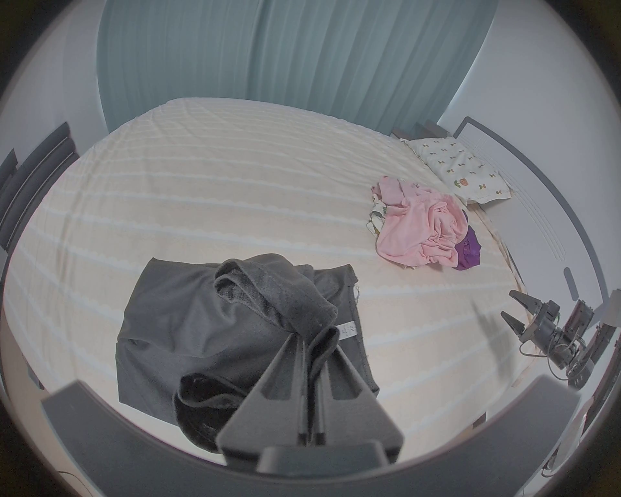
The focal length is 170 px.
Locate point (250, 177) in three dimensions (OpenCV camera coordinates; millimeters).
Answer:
(-134, -159, 347)

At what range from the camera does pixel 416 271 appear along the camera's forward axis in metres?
0.32

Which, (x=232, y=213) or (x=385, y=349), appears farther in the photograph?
(x=232, y=213)

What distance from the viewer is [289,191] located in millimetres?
352

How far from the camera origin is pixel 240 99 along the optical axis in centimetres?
78.6

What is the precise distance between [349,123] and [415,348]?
3.802 feet

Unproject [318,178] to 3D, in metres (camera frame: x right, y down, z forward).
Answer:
(0.021, -0.179, 0.408)

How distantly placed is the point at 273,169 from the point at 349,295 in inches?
13.34

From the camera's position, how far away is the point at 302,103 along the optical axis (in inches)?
41.20

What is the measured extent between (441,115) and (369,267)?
174.8 cm

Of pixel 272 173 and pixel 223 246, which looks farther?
pixel 272 173

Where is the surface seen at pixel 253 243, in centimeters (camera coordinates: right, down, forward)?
(-9.0, -0.8, 25.9)

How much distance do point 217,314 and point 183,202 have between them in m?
0.24

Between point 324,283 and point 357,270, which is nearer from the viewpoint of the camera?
point 324,283

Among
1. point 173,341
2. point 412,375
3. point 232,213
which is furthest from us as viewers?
point 232,213

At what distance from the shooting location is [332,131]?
67.7cm

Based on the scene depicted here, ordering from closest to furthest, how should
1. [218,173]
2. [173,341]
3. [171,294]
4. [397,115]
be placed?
1. [173,341]
2. [171,294]
3. [218,173]
4. [397,115]

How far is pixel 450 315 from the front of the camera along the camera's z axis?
10.80 inches

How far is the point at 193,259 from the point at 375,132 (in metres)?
1.20

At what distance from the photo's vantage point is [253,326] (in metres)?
0.16

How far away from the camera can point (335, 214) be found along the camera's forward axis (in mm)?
345

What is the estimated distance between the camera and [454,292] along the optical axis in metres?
0.32

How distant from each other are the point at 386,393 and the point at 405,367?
5.2 centimetres
